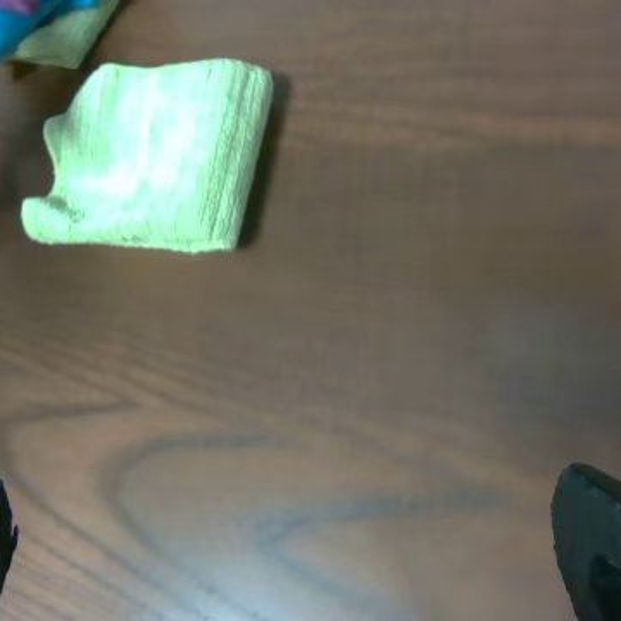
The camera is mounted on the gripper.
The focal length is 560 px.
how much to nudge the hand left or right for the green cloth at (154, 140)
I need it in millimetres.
75 millimetres to the left
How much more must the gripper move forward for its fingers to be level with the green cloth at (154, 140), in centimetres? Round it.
29 centimetres
